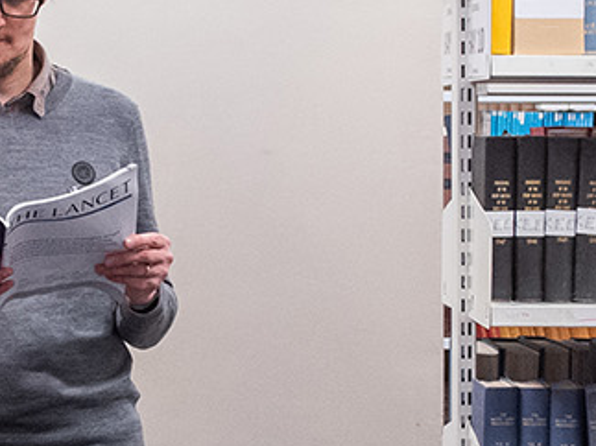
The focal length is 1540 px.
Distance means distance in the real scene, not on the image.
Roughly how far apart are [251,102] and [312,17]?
21cm

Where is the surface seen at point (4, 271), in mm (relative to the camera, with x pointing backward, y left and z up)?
(-1722, 335, -55)

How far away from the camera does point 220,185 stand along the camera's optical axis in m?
3.05

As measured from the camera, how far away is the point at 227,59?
9.97ft

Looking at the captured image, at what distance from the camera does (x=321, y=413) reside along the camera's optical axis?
311 cm

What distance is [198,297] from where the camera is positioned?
3058mm

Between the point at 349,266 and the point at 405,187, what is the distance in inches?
7.6

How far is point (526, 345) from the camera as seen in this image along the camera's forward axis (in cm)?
245

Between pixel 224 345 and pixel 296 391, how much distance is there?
17cm

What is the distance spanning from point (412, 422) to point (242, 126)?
2.26 ft

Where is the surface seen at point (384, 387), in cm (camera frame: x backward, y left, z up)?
(-312, -17, -33)

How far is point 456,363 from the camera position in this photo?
7.46ft

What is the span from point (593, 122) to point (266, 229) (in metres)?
0.67

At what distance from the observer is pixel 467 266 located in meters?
2.21

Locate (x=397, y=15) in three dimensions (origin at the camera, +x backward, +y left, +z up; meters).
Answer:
(-3.07, -0.19, 0.41)

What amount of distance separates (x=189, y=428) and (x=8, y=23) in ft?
4.44

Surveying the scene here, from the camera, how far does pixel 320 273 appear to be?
3.08 meters

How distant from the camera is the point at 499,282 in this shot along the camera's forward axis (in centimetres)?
221
